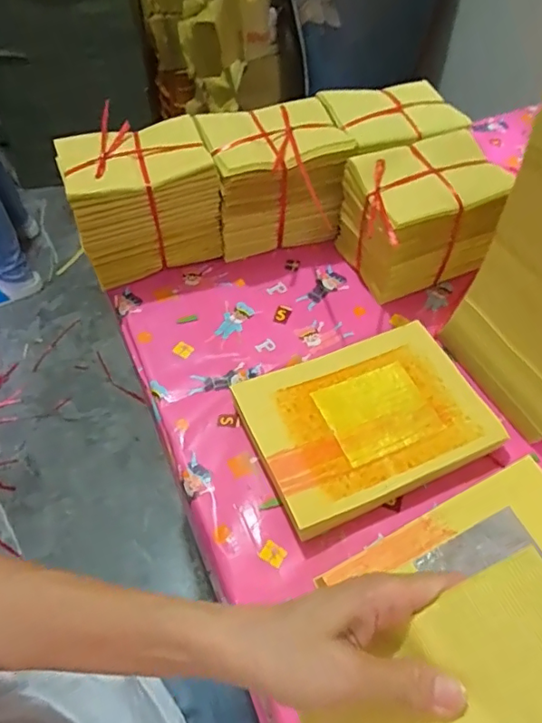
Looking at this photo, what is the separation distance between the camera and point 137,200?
563 mm

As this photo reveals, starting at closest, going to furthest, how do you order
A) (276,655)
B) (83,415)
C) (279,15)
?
(276,655) < (279,15) < (83,415)

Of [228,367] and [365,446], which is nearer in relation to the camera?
[365,446]

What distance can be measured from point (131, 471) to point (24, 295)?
70.3 centimetres

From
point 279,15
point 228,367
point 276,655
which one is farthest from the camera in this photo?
point 279,15

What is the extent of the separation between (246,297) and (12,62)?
59.65 inches

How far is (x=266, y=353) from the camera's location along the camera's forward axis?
0.60m

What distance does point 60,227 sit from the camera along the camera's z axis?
1.80 m

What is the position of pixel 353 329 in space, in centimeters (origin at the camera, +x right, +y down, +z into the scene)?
(9.7, -3.8, 61.1)

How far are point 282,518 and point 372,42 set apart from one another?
1.21 m

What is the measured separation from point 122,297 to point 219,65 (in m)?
1.08

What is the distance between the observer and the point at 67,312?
159.4cm

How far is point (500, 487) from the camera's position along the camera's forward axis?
0.47 metres

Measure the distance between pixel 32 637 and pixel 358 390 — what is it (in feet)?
1.15

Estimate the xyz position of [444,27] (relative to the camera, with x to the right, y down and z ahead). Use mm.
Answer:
(426, -820, 1286)

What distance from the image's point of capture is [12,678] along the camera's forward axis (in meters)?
0.47

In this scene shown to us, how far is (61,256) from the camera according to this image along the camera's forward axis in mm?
1831

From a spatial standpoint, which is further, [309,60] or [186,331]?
[309,60]

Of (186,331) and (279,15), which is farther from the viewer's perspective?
(279,15)

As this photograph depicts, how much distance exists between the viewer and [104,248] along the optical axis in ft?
1.96

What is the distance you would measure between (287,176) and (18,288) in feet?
4.17

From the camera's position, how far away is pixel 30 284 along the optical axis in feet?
5.20

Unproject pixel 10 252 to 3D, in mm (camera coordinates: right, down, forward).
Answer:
(-745, -312, 1498)
